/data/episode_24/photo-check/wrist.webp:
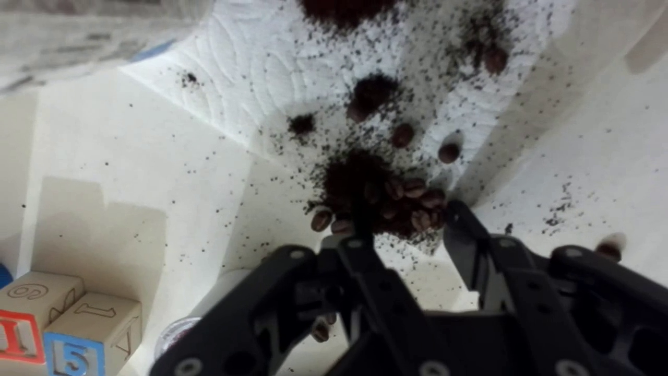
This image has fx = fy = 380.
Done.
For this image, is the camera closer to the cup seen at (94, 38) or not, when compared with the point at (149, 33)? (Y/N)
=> Y
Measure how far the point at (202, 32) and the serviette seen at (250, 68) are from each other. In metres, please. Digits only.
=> 0.023
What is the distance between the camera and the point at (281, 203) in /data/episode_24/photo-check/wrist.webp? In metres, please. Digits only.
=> 0.176
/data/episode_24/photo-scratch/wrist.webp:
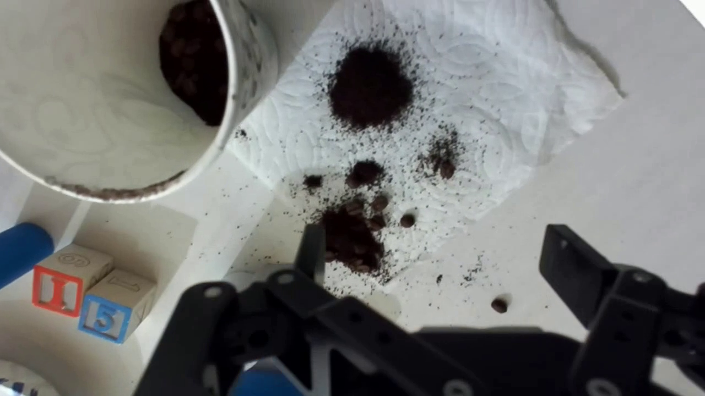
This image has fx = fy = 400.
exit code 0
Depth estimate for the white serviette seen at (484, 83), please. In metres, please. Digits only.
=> 0.220
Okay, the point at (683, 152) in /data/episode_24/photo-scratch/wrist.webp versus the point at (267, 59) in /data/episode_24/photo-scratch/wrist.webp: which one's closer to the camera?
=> point at (267, 59) in /data/episode_24/photo-scratch/wrist.webp
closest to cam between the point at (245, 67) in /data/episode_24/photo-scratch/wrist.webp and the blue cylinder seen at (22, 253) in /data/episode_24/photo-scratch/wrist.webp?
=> point at (245, 67) in /data/episode_24/photo-scratch/wrist.webp
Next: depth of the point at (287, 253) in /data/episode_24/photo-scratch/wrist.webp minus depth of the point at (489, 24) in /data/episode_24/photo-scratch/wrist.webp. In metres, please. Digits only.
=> 0.050
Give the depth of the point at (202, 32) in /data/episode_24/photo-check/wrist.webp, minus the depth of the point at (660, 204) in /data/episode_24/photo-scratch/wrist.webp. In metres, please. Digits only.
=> -0.086
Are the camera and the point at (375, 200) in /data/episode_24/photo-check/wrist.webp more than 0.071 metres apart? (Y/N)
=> Y
